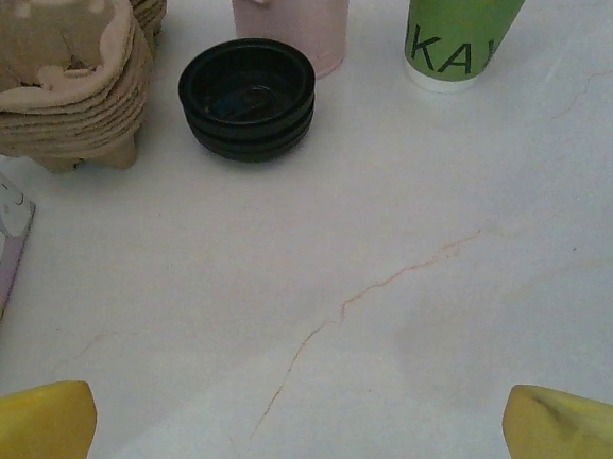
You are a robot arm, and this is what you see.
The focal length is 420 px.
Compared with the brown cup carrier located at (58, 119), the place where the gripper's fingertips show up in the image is lower.
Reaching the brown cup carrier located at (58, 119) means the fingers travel 13.1cm to the left, 3.7cm up and 16.5cm forward.
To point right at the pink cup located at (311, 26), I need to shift 0.8cm to the right and 8.5cm up.
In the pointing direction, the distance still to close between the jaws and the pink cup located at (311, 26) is 26.6cm.
